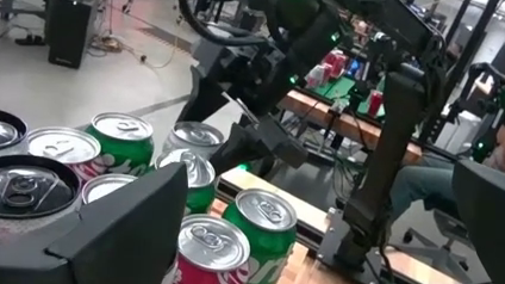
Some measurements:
Gripper needs to face the dark-topped can seen at (17, 193). What's the shift across and up/down?
A) left by 14.6 cm and up by 4.8 cm
B) right by 14.6 cm and down by 4.8 cm
C) left by 14.6 cm and down by 4.8 cm
D) right by 14.6 cm and up by 4.8 cm
C
Along the direction of approach, how far does the dark-topped can seen at (17, 193) lie ahead of the tips?
A) 19.7 cm
B) 4.1 cm
C) 6.9 cm
D) 11.7 cm
C
You're looking through the wrist camera. How would you move to aim straight at the green aluminium drink can seen at (260, 211)?
A) left by 3.4 cm and up by 12.7 cm
B) right by 3.4 cm and down by 12.7 cm
C) left by 3.4 cm and down by 12.7 cm
D) right by 3.4 cm and up by 12.7 cm
C
Advance the TCP 30 cm along its approach direction: would it remain short of the green aluminium drink can seen at (260, 211)?
A) Yes
B) No
B
